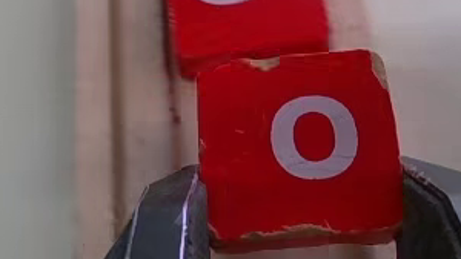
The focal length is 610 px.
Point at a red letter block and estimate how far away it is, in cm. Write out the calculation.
Position in the image: (300, 164)
Opposite edges: (200, 156), (397, 144)
Apparent size = √((397 − 200)² + (156 − 144)²) = 197 px
Actual size ≈ 3.0 cm
Distance from the camera = focal length × actual size / apparent size = 610 × 3.0 / 197 = 9.3 cm
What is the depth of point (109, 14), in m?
0.12
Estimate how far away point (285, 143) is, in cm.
9.4
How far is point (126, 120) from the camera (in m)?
0.11
